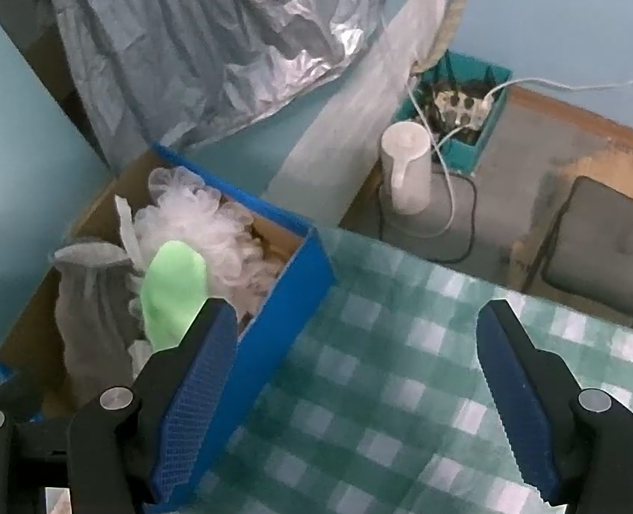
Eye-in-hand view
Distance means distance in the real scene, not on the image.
distance between point (263, 458) and point (351, 81) ... 33 inches
Euclidean point (171, 433)–point (148, 182) ... 16 inches
range to point (468, 14) ... 45 inches
distance from point (468, 14) to point (524, 34) ... 7 inches
point (387, 503) camera range ... 15 inches
